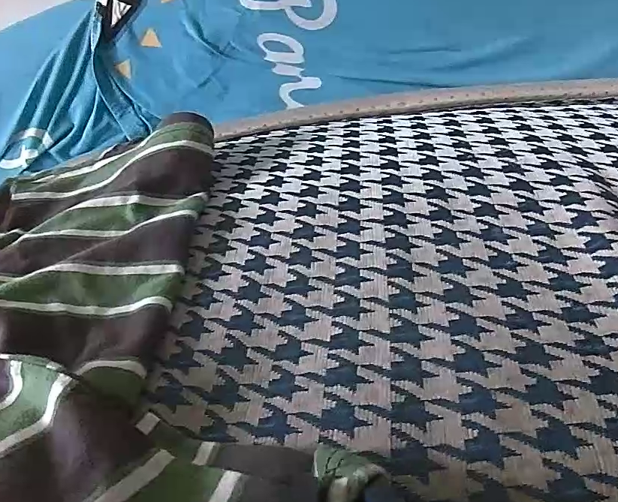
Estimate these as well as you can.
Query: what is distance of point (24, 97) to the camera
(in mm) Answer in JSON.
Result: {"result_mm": 486}
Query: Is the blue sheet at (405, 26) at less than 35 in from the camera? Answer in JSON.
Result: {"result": true}
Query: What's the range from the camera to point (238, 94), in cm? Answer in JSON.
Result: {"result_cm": 47.2}
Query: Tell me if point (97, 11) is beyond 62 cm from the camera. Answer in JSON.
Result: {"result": false}
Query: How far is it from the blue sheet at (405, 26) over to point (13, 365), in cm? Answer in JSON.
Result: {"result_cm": 38.8}
